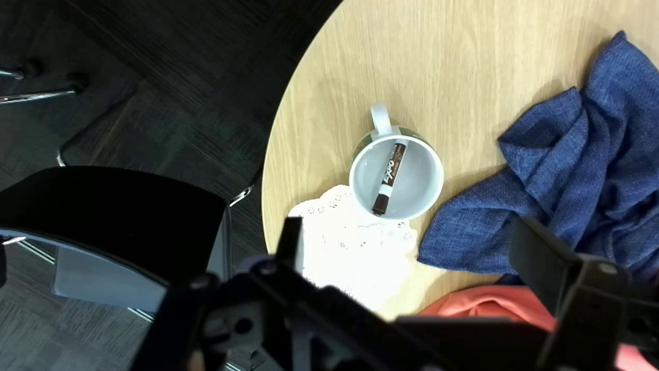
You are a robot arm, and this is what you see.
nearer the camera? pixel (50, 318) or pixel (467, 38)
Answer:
Pixel (50, 318) and pixel (467, 38) differ in depth, and the closer of them is pixel (467, 38).
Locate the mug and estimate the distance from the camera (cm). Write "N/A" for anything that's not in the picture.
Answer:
(417, 178), 54.7 cm
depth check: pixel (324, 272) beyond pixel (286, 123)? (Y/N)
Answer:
Y
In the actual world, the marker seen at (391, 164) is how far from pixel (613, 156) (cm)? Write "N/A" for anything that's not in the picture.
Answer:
Between the marker seen at (391, 164) and pixel (613, 156), the distance is 30.6 cm.
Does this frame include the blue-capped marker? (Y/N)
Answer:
N
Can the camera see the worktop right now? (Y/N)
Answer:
Y
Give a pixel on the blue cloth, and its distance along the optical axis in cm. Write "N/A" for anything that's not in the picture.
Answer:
(572, 171), 54.0 cm
